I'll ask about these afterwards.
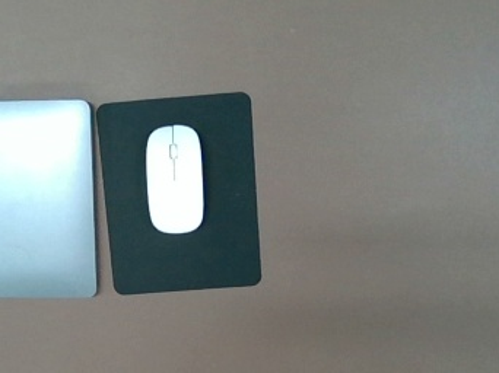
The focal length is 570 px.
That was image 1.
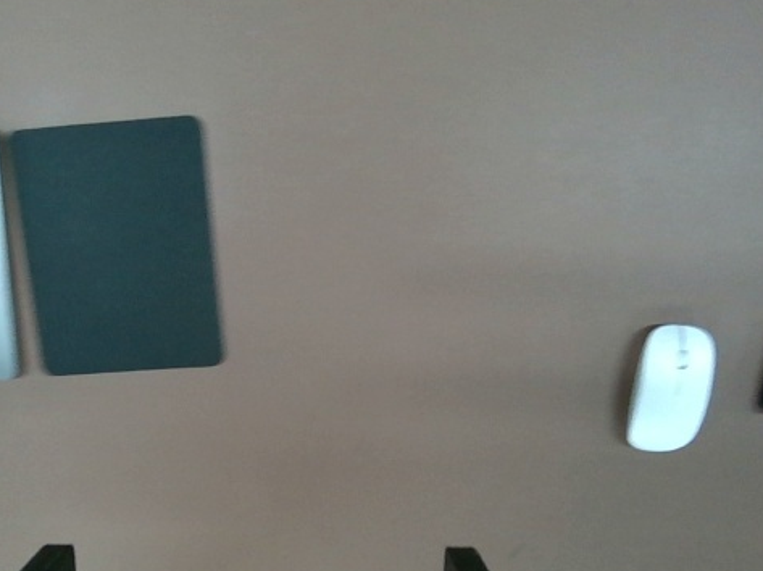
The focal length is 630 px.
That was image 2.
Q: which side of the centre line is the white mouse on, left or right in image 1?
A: Left.
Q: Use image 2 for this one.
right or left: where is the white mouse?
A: Right.
